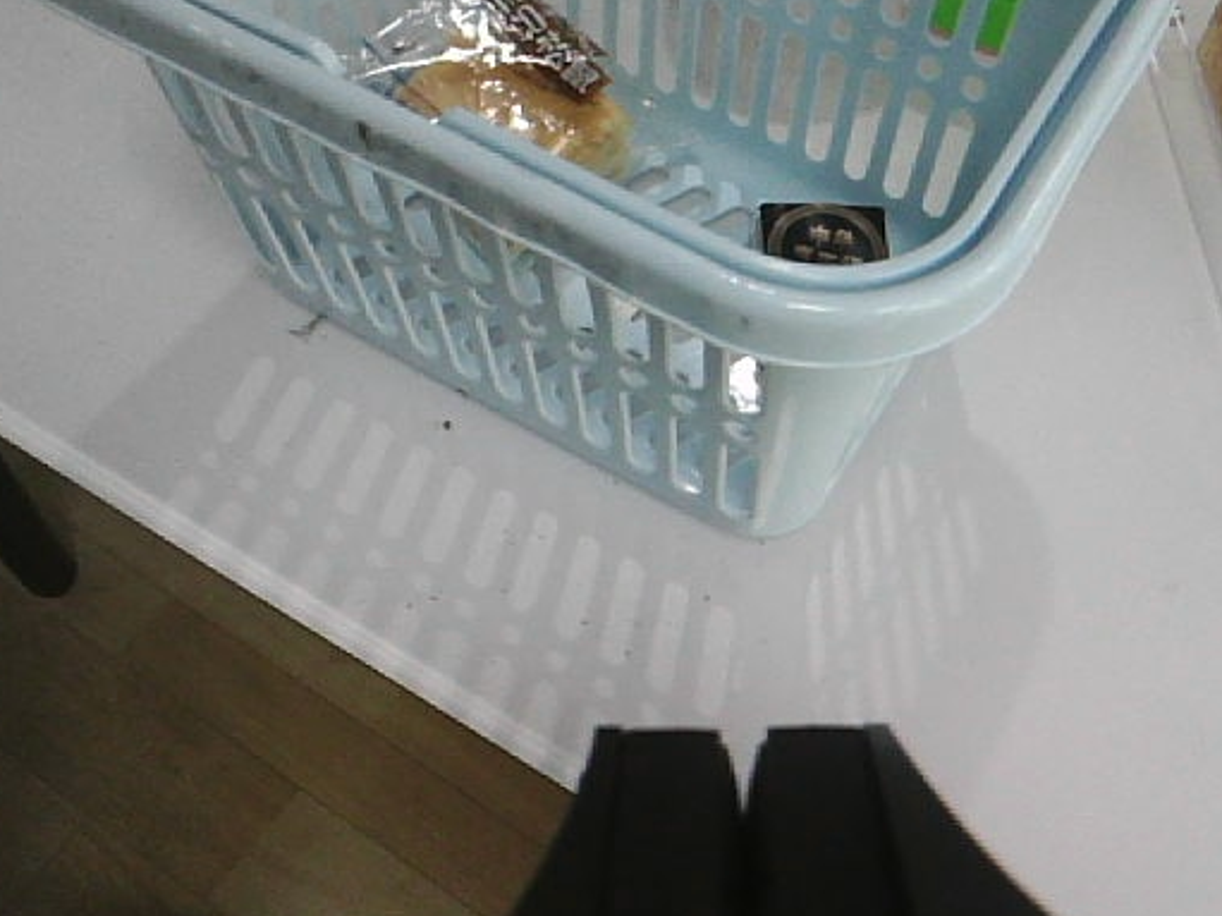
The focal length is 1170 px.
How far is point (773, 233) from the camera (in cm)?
48.4
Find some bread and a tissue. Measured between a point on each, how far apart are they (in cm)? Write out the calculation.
Bread: at (503, 72), depth ≈ 48.2 cm
Tissue: at (821, 237), depth ≈ 48.3 cm
Gap across the image ≈ 14.6 cm
Depth gap = 48.3 - 48.2 = 0.1 cm
Total distance = √(gap across the image² + depth gap²) = √(14.6² + 0.1²) = 14.6 cm
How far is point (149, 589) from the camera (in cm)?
119.9
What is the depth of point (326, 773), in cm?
112.2
